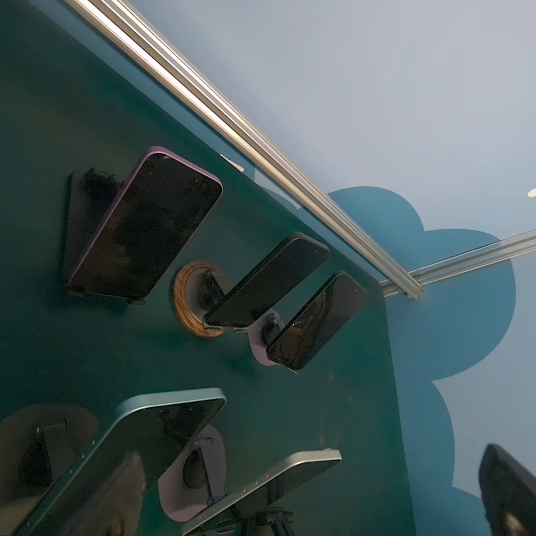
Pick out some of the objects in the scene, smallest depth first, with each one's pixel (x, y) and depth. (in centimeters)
smartphone: [156, 427]; 19.0 cm
smartphone: [298, 469]; 26.4 cm
smartphone: [165, 198]; 27.0 cm
black phone stand: [92, 192]; 33.8 cm
smartphone: [299, 255]; 34.0 cm
round wooden phone stand: [192, 299]; 39.6 cm
smartphone: [341, 297]; 43.4 cm

